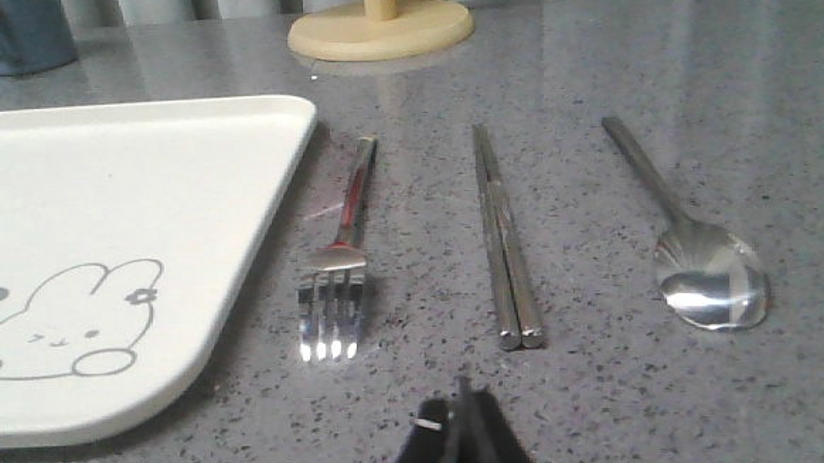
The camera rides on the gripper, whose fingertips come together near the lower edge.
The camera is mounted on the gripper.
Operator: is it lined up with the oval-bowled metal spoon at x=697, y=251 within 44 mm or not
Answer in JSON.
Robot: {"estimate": false}
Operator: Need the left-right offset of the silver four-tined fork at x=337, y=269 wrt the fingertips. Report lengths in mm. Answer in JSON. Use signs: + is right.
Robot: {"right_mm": -44}
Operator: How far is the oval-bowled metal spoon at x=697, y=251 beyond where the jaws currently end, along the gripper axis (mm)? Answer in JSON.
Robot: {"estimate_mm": 145}
